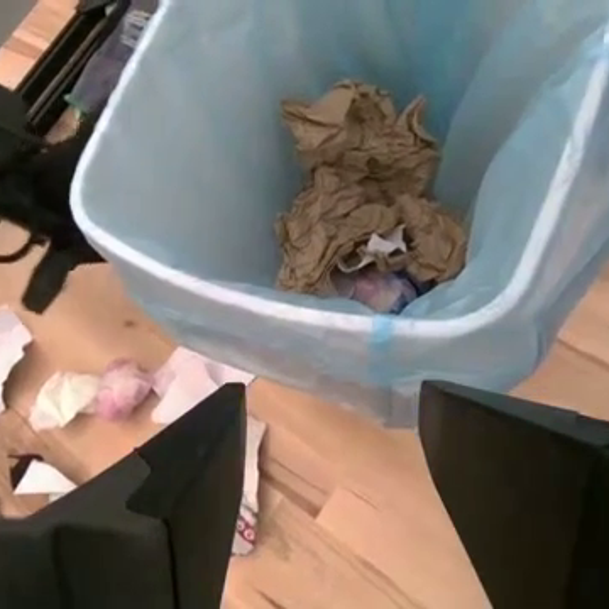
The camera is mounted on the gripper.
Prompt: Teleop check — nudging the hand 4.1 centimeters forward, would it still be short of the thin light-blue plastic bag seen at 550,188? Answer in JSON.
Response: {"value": true}

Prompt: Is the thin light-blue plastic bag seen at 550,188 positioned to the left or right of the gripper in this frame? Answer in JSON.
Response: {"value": "right"}

